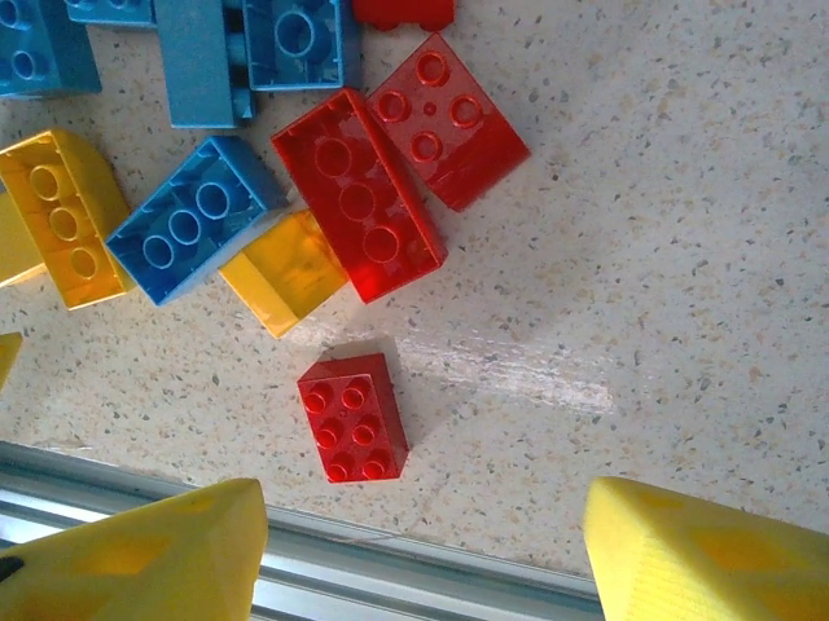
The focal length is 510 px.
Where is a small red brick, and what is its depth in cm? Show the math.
Location: (352, 415)
Endpoints: (338, 359), (369, 480)
Size in the image = √((369 − 338)² + (480 − 359)²) = 125 px
Actual size ≈ 5.0 cm
Depth = focal length × actual size / size in the image = 510 × 5.0 / 125 = 20.4 cm
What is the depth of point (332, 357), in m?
0.214
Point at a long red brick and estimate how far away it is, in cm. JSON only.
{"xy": [360, 194], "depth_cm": 16.7}
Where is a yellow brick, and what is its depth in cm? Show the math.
Location: (285, 272)
Endpoints: (259, 235), (316, 307)
Size in the image = √((316 − 259)² + (307 − 235)²) = 92 px
Actual size ≈ 3.1 cm
Depth = focal length × actual size / size in the image = 510 × 3.1 / 92 = 17.2 cm
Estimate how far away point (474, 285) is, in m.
0.192
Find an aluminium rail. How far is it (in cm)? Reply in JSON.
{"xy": [389, 569], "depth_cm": 25.2}
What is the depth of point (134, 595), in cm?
5.6
